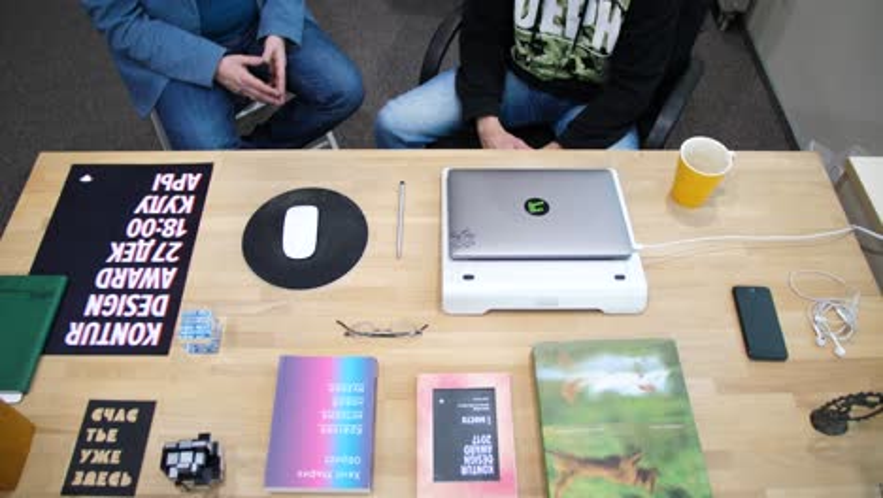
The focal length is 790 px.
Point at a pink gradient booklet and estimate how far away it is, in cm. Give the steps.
Location: (323, 425)
Edge pixels: (310, 491), (336, 357)
Apparent span = √((336 − 310)² + (491 − 357)²) = 136 px
True span ≈ 19.7 cm
Distance = focal length × true span / apparent span = 790 × 19.7 / 136 = 114.4 cm
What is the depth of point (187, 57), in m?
1.75
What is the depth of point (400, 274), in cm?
130.3
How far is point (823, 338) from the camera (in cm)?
123.3
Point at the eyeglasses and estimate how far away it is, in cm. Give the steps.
Location: (382, 331)
Edge pixels: (336, 321), (425, 329)
Apparent span = √((425 − 336)² + (329 − 321)²) = 89 px
True span ≈ 14.0 cm
Distance = focal length × true span / apparent span = 790 × 14.0 / 89 = 124.3 cm
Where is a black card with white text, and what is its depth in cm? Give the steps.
Location: (121, 255)
Edge pixels: (89, 353), (153, 165)
Apparent span = √((153 − 89)² + (353 − 165)²) = 199 px
True span ≈ 33.4 cm
Distance = focal length × true span / apparent span = 790 × 33.4 / 199 = 132.6 cm
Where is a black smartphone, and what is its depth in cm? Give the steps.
Location: (759, 323)
Edge pixels: (746, 285), (772, 359)
Apparent span = √((772 − 746)² + (359 − 285)²) = 78 px
True span ≈ 12.3 cm
Distance = focal length × true span / apparent span = 790 × 12.3 / 78 = 124.6 cm
